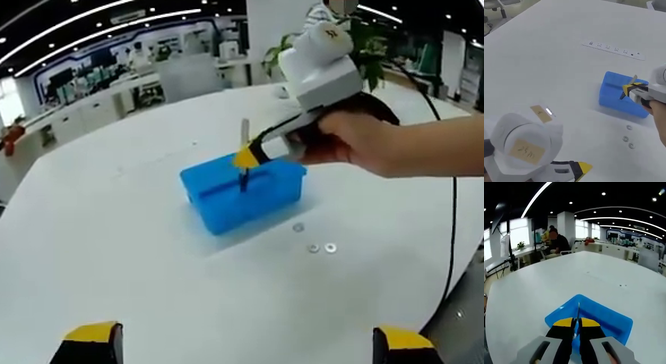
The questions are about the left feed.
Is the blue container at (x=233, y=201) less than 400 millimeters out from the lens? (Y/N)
Y.
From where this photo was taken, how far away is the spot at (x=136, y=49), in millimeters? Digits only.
4297
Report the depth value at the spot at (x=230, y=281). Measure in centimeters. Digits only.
26.1
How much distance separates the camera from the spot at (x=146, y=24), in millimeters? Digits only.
4137
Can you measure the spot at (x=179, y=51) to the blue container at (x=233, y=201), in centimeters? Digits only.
537.6
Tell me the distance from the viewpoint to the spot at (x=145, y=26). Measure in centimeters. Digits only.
415.3
